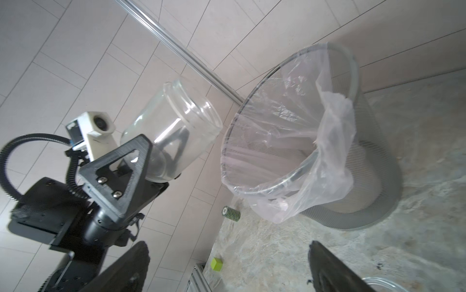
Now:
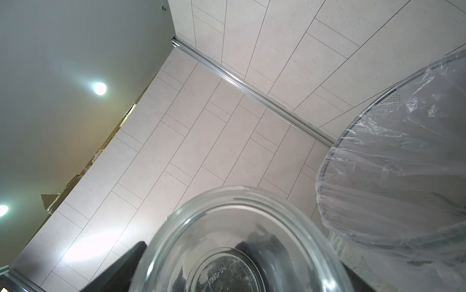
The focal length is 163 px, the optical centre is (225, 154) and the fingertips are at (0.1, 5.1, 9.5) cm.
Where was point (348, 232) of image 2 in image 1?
[235, 186]
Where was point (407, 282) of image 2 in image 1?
[265, 212]
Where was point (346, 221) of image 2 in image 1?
[238, 176]
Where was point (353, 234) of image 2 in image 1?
[240, 187]
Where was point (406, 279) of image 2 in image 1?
[266, 209]
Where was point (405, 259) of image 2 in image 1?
[266, 197]
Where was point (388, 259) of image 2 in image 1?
[260, 200]
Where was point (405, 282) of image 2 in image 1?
[265, 212]
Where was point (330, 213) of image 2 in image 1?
[228, 171]
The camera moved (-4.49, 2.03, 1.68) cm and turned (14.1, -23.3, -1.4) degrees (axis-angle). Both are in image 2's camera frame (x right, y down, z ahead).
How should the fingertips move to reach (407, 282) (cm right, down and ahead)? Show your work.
Match in image 1: (265, 212)
Lens distortion: small
Without the rotation = (265, 212) rotated by (-14.1, 23.3, 1.4) degrees = (360, 287)
Disparity in x = 360 - 407 = -47 px
Pixels from centre = 360 - 225 = 135 px
Depth = (focal length × move right - pixels from centre × move ahead) / disparity = (163 × (-4.49) - 135 × 1.68) / (-47) = (-731.87 - 226.8) / (-47) = -958.67 / (-47) = 20.4 cm
Right of the camera ≈ 22.9 cm
Down from the camera ≈ 14.9 cm
Offset = (right, down, depth) - fingertips = (22.9, 14.9, 20.4) - (0.1, 5.1, 9.5) = (22.8, 9.8, 10.9) cm
Between the fingers? no
